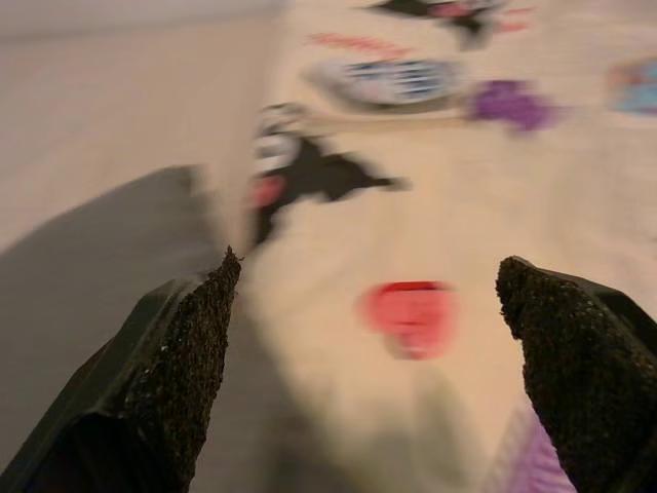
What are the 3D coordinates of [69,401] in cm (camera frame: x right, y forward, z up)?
(-3.7, 6.0, -2.3)

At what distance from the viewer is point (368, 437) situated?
0.26 meters

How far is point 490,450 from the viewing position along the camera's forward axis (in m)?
0.25

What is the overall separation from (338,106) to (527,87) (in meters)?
0.21

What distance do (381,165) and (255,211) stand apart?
0.13 meters

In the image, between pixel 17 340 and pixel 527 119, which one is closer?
pixel 17 340

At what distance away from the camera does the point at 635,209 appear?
35.0 cm

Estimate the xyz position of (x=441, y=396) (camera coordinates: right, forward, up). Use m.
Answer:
(0.074, 0.267, -0.100)

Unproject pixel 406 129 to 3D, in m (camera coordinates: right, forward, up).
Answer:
(0.083, 0.440, 0.117)

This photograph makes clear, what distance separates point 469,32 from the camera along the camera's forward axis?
54.8cm

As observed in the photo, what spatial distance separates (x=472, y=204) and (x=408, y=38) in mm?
304

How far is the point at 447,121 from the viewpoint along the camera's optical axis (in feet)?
1.45

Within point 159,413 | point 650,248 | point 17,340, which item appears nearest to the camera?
point 159,413

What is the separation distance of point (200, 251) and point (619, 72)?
1.626ft

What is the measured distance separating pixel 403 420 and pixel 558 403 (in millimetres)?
199

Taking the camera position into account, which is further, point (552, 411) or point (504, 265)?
point (504, 265)

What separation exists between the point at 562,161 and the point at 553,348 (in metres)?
0.36

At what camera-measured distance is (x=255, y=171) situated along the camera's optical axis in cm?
44.1

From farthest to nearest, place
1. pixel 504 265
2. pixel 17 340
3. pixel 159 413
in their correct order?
pixel 17 340
pixel 504 265
pixel 159 413

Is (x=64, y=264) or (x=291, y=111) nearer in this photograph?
(x=64, y=264)

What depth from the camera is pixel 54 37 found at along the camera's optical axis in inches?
32.37

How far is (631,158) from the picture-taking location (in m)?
0.39

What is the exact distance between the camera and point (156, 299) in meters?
0.08
